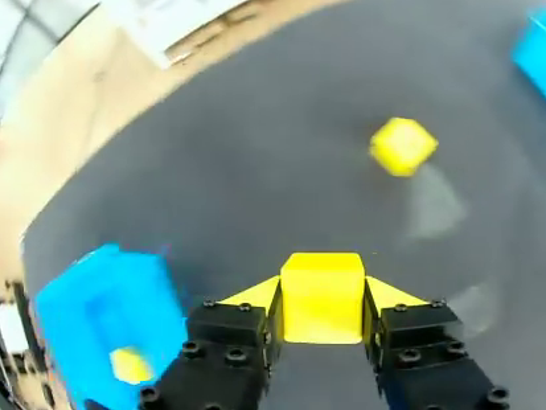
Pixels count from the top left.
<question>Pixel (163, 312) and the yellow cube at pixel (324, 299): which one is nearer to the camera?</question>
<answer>Going with the yellow cube at pixel (324, 299).</answer>
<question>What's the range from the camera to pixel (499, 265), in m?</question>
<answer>I'd say 0.177 m.</answer>
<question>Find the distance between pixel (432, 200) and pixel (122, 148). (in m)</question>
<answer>That's roughly 0.340 m.</answer>
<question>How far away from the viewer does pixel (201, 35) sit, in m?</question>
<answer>1.232 m, roughly.</answer>
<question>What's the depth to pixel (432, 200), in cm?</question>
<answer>Looks like 20.4 cm.</answer>
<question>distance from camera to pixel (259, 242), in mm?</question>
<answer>About 237 mm from the camera.</answer>
